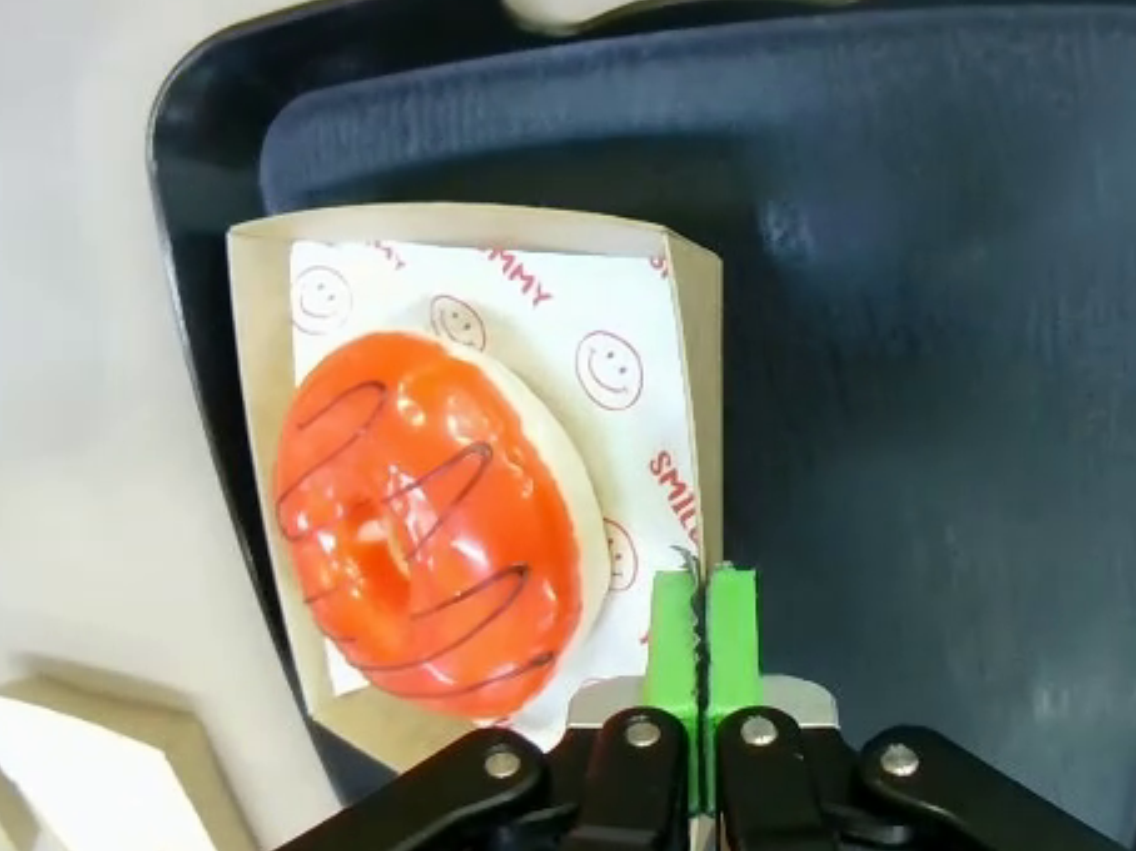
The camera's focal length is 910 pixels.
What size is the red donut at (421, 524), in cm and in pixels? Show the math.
Real size ~ 8.4 cm
Edge pixels: (320, 357), (547, 681)
Apparent size = sqrt((547 - 320)**2 + (681 - 357)**2) = 396 px
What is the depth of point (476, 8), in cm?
19.0
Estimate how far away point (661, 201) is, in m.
0.213
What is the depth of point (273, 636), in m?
0.244
